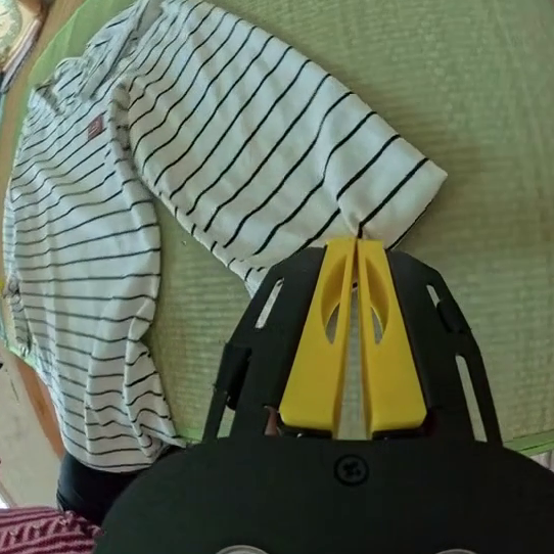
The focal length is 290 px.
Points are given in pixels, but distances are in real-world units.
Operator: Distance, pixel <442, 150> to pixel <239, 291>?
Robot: 16.9 centimetres
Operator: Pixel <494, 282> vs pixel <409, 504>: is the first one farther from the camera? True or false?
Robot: true
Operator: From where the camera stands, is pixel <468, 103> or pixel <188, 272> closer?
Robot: pixel <468, 103>
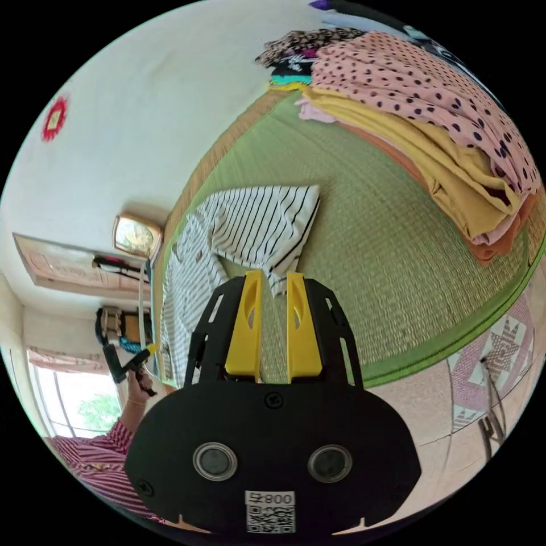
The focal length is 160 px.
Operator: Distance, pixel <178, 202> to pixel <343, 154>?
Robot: 83.5 centimetres
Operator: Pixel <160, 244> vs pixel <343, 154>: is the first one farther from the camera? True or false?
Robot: true
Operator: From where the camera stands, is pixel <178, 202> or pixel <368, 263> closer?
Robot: pixel <368, 263>
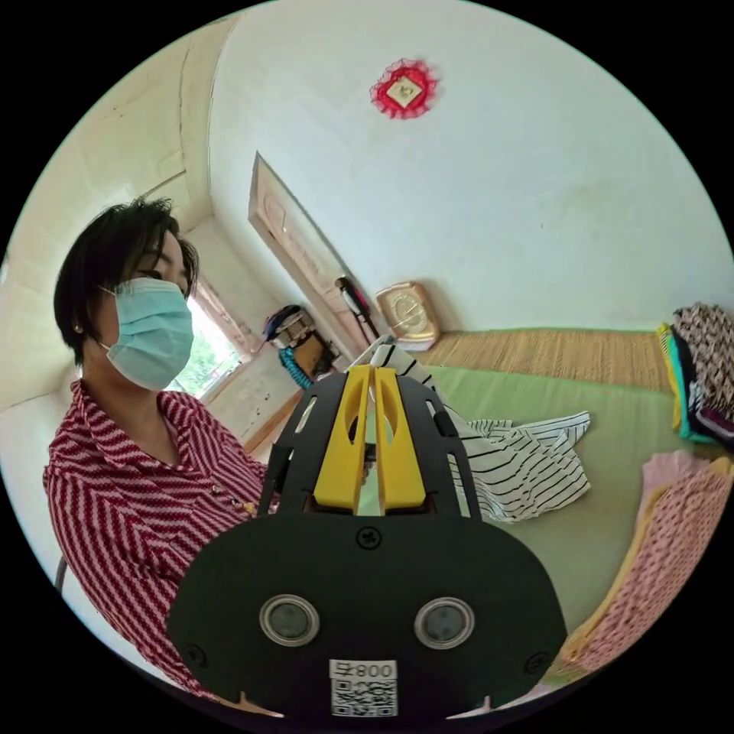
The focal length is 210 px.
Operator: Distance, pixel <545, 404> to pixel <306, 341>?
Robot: 225.3 centimetres
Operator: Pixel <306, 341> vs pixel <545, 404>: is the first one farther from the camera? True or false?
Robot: true
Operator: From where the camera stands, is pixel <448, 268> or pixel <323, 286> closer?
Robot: pixel <448, 268>
